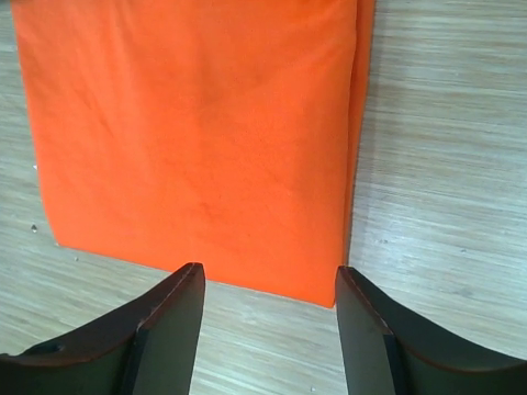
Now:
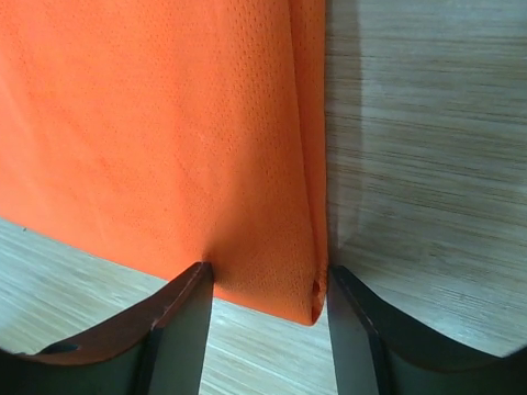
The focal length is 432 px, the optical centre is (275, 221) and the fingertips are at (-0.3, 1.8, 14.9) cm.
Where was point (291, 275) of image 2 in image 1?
[326, 274]
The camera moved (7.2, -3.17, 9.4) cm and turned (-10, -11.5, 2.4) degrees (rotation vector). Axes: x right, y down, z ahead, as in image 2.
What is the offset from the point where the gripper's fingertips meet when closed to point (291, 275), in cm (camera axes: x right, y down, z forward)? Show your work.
In image 1: (326, 274)
Lens distortion: small
Without the rotation = (326, 274) rotated by (10, 11.5, -2.4) degrees = (418, 195)
Parallax in x = 418 − 291 = 127 px
Pixels from centre = 418 − 275 = 143 px
Depth = (focal length × move right − pixels from centre × move ahead) ÷ parallax = (432 × 7.2 − 143 × 9.4) ÷ 127 = (3110.4 − 1344.2) ÷ 127 = 1766.2 ÷ 127 = 13.9 cm
Right of the camera = (x − centre x) × depth ÷ focal length = (291 − 275) × 13.9 ÷ 432 = 0.5 cm
Down from the camera = (y − centre y) × depth ÷ focal length = (275 − 221) × 13.9 ÷ 432 = 1.7 cm
From the fingertips = (right, down, depth) − fingertips = (0.5, 1.7, 13.9) − (-0.3, 1.8, 14.9) = (0.8, -0.1, -1.0) cm
Is that point where the fingertips would close? yes
